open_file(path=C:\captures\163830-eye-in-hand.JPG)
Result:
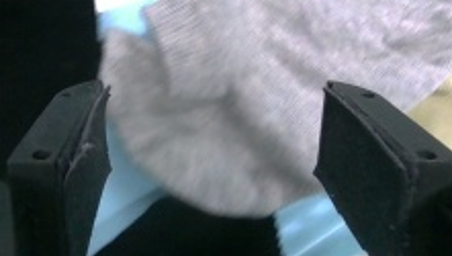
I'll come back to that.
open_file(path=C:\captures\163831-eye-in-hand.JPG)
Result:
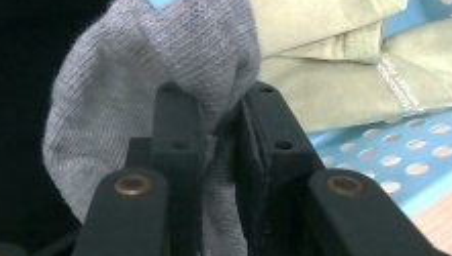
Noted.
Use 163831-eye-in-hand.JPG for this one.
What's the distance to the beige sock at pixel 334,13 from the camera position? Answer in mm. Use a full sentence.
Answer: The beige sock at pixel 334,13 appears at a camera distance of 233 mm.
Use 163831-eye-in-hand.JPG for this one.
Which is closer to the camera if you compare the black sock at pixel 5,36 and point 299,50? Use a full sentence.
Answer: In the comparison between the black sock at pixel 5,36 and point 299,50, the closer to the camera is the black sock at pixel 5,36.
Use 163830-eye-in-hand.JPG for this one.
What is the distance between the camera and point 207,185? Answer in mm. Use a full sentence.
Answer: Along the camera's viewing axis, point 207,185 is 133 mm out.
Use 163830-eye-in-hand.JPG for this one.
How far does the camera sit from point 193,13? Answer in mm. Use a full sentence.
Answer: The distance between the lens and point 193,13 is 126 mm.
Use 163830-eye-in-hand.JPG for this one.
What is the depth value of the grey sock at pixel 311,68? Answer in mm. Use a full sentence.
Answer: Seen from the camera, the grey sock at pixel 311,68 lies at a depth of 147 mm.
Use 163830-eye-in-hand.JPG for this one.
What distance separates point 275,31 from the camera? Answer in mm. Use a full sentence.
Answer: The distance between the camera and point 275,31 comes out to 146 mm.
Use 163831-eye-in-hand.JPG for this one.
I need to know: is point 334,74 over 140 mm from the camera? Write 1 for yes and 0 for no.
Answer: 1
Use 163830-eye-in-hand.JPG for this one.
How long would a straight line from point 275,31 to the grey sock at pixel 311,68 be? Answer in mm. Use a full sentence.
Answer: The distance of point 275,31 from the grey sock at pixel 311,68 is about 17 mm.
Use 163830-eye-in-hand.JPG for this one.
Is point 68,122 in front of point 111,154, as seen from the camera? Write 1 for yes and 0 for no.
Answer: 1
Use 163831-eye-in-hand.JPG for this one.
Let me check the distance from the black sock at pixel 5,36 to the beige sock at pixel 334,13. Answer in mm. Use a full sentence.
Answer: Going straight from the black sock at pixel 5,36 to the beige sock at pixel 334,13 covers 162 mm.
